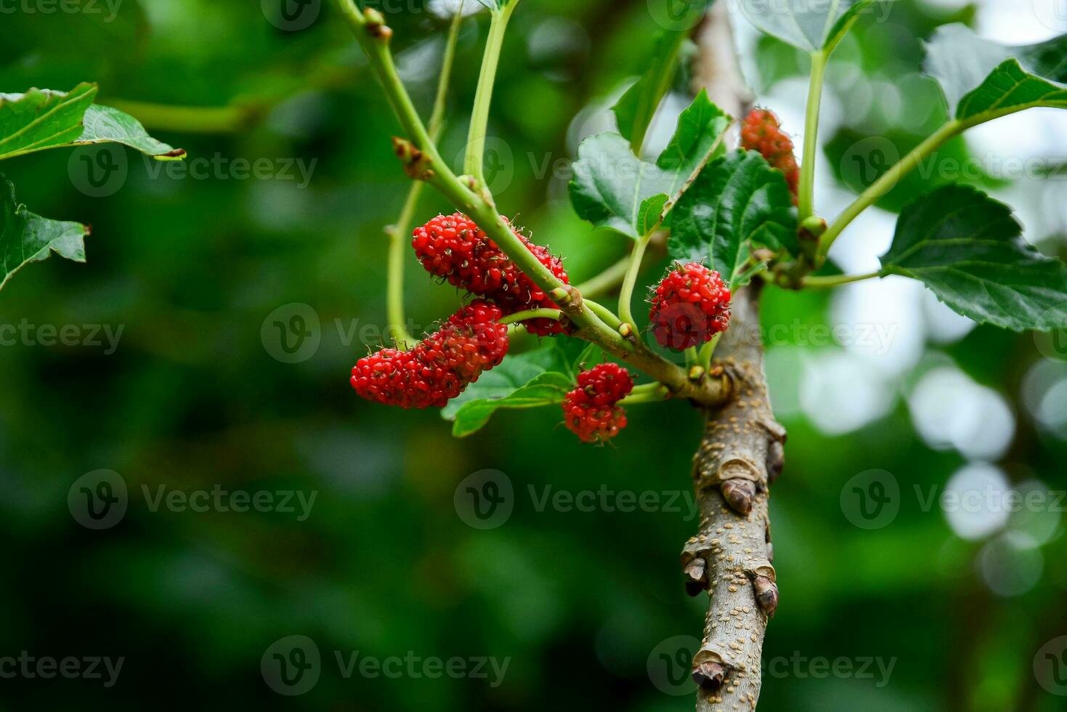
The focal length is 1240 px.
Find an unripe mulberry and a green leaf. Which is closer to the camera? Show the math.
Unripe mulberry: pixel (487, 268), depth ≈ 17.8 cm
Green leaf: pixel (520, 383), depth ≈ 22.2 cm
Depths: 17.8 < 22.2
Closer to the camera: unripe mulberry
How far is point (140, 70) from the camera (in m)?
0.327
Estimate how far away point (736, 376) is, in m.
0.210
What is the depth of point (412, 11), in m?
0.318
